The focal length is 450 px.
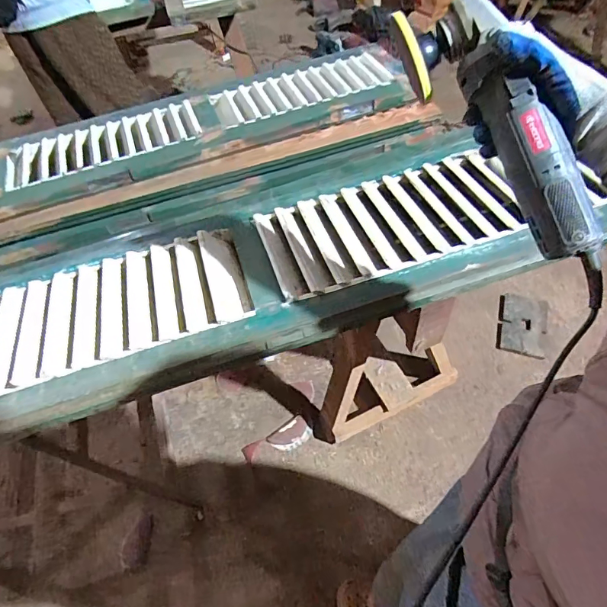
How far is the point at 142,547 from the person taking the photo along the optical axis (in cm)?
129.5

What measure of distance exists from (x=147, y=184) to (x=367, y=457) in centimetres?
98.5

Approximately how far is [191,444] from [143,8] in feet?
5.455

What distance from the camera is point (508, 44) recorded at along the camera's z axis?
383mm

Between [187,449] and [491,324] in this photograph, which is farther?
[491,324]

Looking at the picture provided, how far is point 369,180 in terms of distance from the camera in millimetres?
851

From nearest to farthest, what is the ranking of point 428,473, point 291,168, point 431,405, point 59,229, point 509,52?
point 509,52 < point 59,229 < point 291,168 < point 428,473 < point 431,405

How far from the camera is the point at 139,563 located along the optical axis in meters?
1.275

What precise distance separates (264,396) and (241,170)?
0.769m

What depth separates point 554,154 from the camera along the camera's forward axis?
0.409 m

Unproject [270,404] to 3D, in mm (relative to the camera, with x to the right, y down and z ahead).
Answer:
(-111, 339, 1496)

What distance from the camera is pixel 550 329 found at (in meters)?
1.574

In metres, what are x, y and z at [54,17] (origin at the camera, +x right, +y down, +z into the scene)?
(-0.831, -0.953, 1.487)

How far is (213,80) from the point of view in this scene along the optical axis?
262.6cm

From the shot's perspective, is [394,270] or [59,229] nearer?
[394,270]

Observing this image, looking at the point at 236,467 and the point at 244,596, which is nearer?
the point at 244,596

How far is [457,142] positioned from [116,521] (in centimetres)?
139.0

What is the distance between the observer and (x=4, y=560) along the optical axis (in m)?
1.264

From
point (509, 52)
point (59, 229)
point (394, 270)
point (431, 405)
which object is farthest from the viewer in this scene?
point (431, 405)

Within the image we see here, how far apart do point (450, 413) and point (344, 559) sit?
0.539 metres

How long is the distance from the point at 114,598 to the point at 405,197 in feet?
4.241

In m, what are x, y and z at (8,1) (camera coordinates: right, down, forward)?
(-0.884, -0.903, 1.334)

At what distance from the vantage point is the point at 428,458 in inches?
51.92
